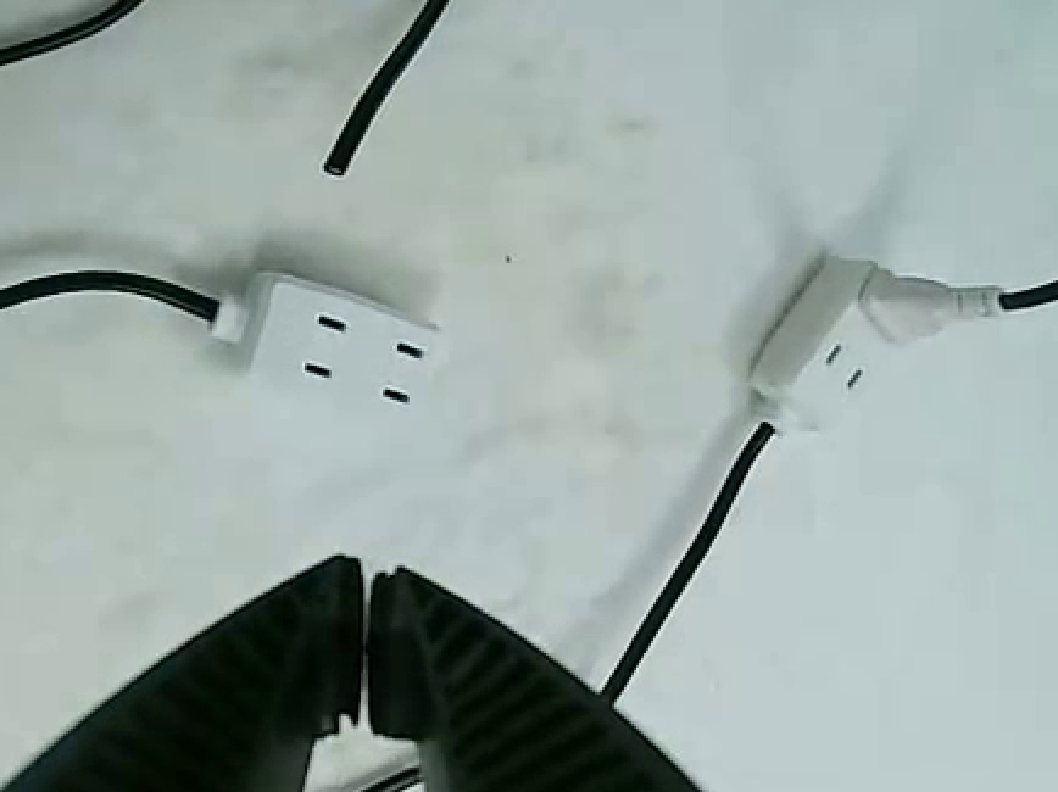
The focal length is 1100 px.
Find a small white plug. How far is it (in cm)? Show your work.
Location: (856, 310)
Edge pixels: (824, 259), (884, 354)
Size in the image = sqrt((884 - 824)**2 + (354 - 259)**2) = 112 px
True size ~ 3.2 cm
Depth = focal length * true size / size in the image = 1100 * 3.2 / 112 = 31.4 cm
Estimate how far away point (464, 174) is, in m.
0.286
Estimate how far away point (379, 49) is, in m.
0.273
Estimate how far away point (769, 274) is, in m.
0.322
